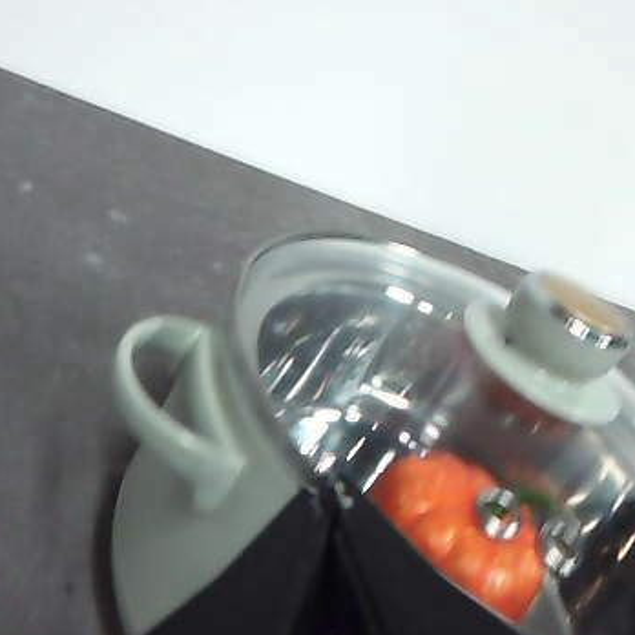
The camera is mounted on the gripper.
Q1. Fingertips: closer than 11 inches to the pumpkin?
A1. Yes.

